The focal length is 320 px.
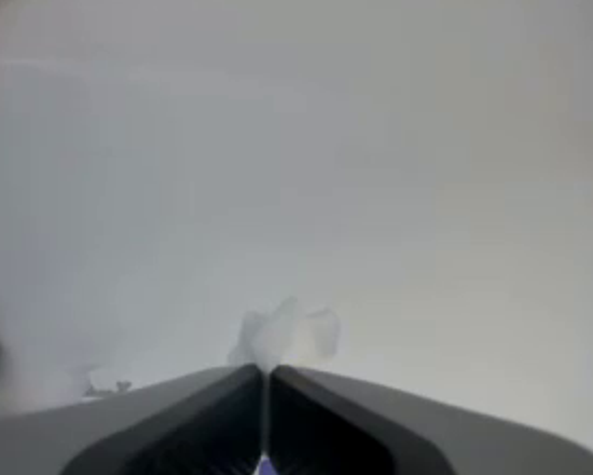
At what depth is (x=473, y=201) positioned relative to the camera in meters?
0.760

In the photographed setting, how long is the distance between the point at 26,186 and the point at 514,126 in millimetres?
1566

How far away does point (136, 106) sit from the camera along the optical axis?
0.898m

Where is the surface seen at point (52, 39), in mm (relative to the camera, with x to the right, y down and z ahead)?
(-1000, -805, 986)

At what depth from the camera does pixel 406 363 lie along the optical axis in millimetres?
758

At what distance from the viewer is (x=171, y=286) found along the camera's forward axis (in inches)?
33.20

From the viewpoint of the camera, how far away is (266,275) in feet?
2.668

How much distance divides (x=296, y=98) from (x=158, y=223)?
0.518 meters

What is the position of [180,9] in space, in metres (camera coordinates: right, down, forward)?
(-0.387, -0.771, 0.907)

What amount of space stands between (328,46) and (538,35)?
0.647 meters

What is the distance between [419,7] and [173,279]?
1060mm

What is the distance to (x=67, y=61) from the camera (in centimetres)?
95.9

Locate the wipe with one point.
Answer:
[292, 331]

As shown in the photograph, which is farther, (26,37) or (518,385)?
(26,37)

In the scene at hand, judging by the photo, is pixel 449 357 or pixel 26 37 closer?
pixel 449 357

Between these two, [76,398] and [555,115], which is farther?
[76,398]

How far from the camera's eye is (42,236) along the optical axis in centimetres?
91.4

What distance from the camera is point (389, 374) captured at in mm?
761
